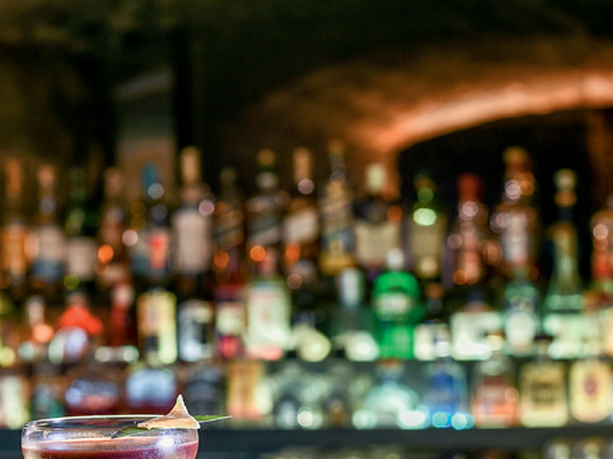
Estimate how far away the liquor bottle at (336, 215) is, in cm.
305.1
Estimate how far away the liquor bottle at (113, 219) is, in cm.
327.3
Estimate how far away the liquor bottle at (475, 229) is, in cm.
302.7
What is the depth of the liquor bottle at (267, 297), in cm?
300.2
